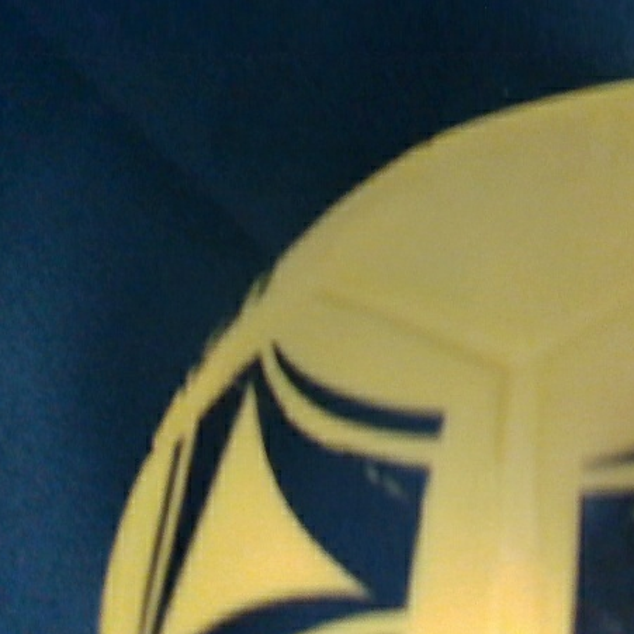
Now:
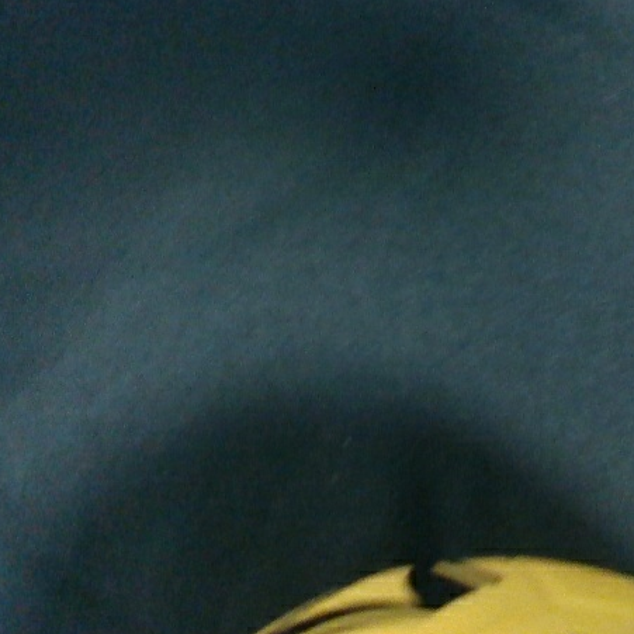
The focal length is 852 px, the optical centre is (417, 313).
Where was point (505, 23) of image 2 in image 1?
out of view
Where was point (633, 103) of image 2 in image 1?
out of view
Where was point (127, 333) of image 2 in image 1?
out of view
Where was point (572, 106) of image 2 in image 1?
out of view
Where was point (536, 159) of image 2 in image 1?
out of view
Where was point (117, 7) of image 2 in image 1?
out of view
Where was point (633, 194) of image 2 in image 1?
out of view
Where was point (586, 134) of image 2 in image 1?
out of view
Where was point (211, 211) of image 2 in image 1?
out of view
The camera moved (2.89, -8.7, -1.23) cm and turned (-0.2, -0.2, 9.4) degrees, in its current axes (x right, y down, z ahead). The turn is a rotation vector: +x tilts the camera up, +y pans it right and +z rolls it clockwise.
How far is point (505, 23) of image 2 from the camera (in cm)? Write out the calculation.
Same point in image 1: out of view, so can't triangulate
Depth ≈ 21.3 cm
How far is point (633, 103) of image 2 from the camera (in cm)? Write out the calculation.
Same point in image 1: out of view, so can't triangulate
Depth ≈ 21.2 cm
